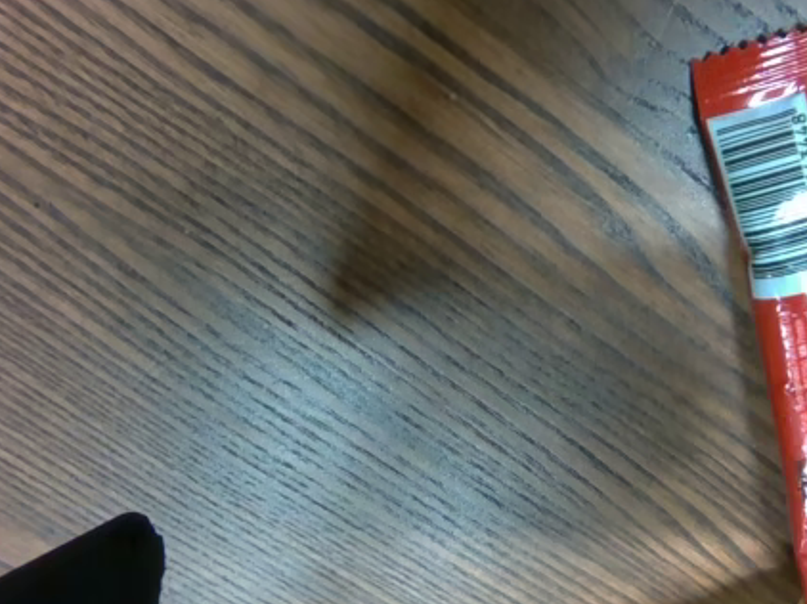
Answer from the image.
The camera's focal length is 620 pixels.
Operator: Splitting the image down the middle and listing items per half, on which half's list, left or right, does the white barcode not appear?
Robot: Left.
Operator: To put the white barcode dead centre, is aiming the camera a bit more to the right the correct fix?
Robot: Yes.
